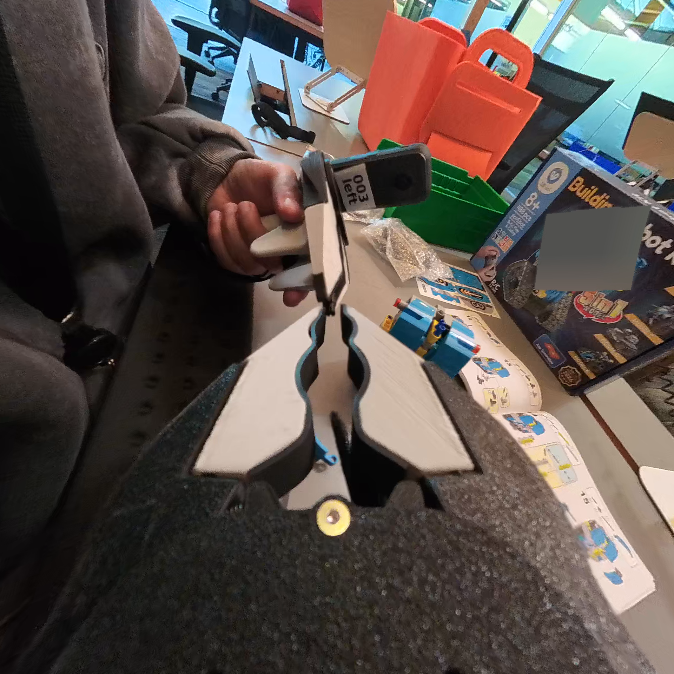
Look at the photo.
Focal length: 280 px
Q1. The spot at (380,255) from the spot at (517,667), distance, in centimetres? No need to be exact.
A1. 50

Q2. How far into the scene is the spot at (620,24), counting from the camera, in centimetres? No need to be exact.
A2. 361

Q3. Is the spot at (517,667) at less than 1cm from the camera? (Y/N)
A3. N

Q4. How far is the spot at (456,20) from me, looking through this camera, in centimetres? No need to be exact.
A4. 478

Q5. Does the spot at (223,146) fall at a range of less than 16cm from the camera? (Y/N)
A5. N

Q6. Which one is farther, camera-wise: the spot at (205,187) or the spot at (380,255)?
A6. spot at (380,255)

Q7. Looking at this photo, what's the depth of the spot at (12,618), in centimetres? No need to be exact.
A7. 14

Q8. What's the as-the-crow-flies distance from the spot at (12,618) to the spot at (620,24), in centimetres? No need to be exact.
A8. 659

